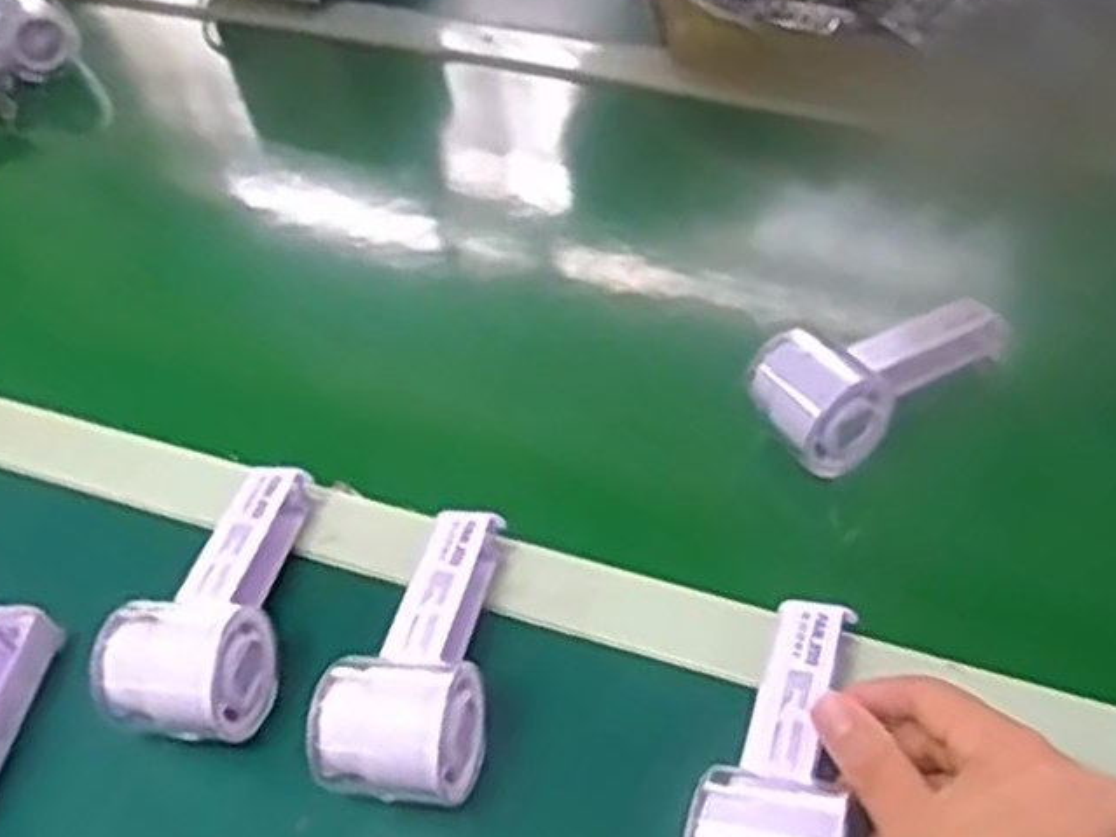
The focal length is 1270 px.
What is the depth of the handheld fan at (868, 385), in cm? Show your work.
Opposite edges: (797, 460), (991, 309)
Physical size across the view ≈ 12.8 cm
Apparent size = √((991 − 797)² + (460 − 309)²) = 246 px
Distance = focal length × physical size ÷ apparent size = 1270 × 12.8 ÷ 246 = 66.1 cm
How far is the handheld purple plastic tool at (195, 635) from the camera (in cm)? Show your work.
Opposite edges: (253, 467), (199, 741)
Physical size across the view ≈ 13.0 cm
Apparent size = √((253 − 199)² + (741 − 467)²) = 279 px
Distance = focal length × physical size ÷ apparent size = 1270 × 13.0 ÷ 279 = 59.2 cm
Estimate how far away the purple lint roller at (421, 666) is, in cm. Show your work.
Opposite edges: (445, 510), (419, 804)
Physical size across the view ≈ 13.2 cm
Apparent size = √((445 − 419)² + (804 − 510)²) = 295 px
Distance = focal length × physical size ÷ apparent size = 1270 × 13.2 ÷ 295 = 56.8 cm
